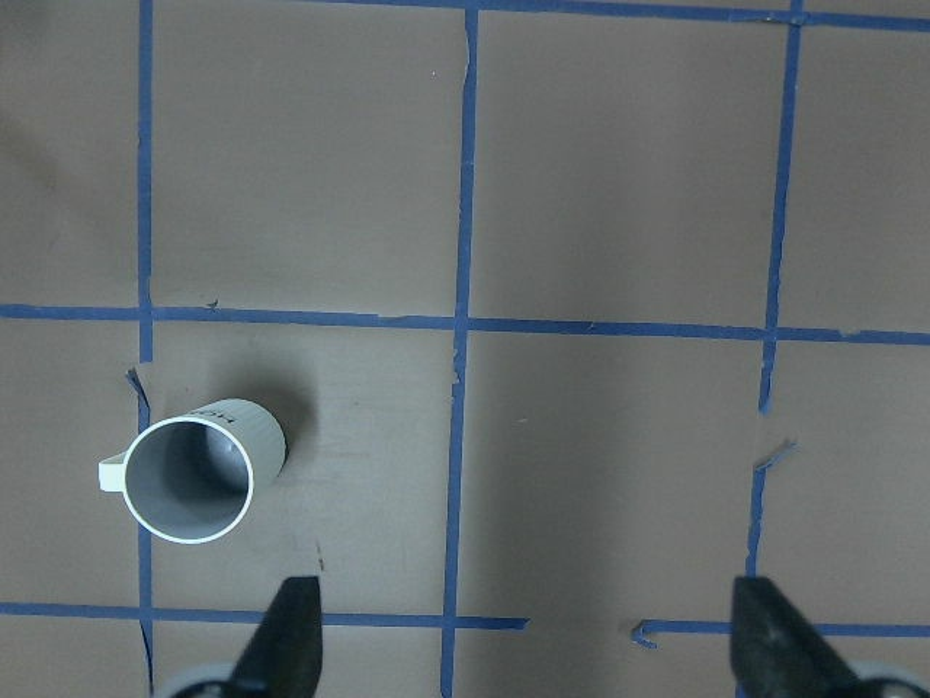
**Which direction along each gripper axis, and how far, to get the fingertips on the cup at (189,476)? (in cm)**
left: 22.6 cm, down: 7.5 cm, forward: 34.6 cm

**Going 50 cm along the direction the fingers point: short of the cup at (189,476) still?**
nope

